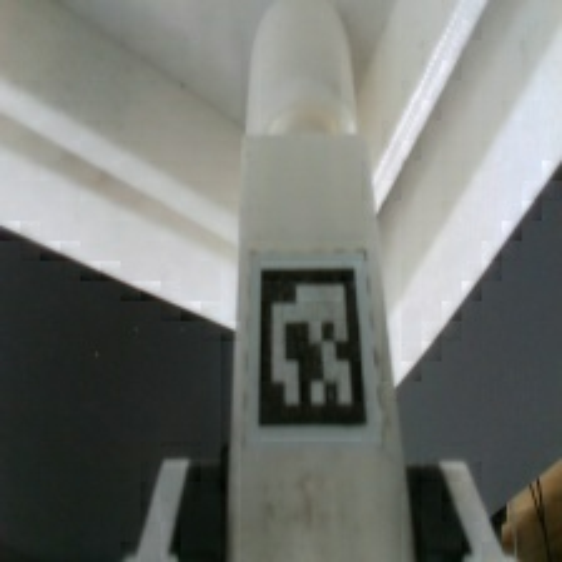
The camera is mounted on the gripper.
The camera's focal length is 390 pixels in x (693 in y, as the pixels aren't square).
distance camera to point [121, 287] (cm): 18.1
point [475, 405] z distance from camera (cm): 22.3
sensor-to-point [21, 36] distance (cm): 11.5
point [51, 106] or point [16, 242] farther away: point [16, 242]
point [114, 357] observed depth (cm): 20.6
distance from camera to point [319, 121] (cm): 9.2
